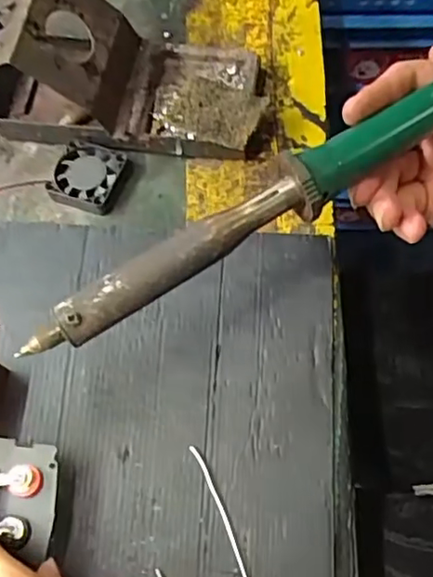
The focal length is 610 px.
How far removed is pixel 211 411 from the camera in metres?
0.330

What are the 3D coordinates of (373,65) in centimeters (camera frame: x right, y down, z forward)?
(16.7, -23.3, 66.9)

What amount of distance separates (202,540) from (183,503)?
0.021m

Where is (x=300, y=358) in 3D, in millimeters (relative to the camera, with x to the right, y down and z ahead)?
(47, 39, 336)

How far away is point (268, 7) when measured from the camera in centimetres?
45.2

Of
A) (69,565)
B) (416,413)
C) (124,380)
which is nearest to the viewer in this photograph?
(69,565)

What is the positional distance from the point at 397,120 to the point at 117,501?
0.770 ft

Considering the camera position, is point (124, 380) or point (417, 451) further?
point (417, 451)

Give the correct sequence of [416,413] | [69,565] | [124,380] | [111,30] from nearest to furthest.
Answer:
[69,565] < [124,380] < [111,30] < [416,413]

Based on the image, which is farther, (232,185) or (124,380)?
(232,185)

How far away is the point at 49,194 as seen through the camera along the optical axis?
40.1 centimetres

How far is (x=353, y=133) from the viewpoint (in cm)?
28.4

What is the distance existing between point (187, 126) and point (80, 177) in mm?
73

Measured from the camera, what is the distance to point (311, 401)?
12.85 inches

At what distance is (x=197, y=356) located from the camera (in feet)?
1.129

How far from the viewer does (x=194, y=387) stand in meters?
0.337

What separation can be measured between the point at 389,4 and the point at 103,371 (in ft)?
1.548

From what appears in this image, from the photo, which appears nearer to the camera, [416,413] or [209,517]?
[209,517]

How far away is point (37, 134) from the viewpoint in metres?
0.419

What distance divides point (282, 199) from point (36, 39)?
17.4cm

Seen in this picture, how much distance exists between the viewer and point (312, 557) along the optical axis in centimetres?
29.0

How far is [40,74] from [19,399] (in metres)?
0.175

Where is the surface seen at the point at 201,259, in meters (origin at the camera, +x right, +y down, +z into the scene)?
(-0.006, -0.012, 0.278)
